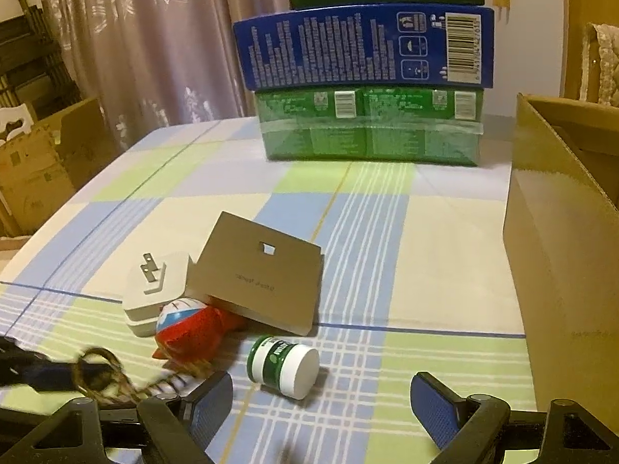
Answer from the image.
Determine the physical width of the cardboard box at pixel (261, 273). (in centimeters) Reply in plain English. The width across the cardboard box at pixel (261, 273) works out to 8.8 centimetres.
Quick one: depth of the toy at pixel (190, 331)? (in centimeters) Reply in plain English. The distance from the camera to the toy at pixel (190, 331) is 22.1 centimetres.
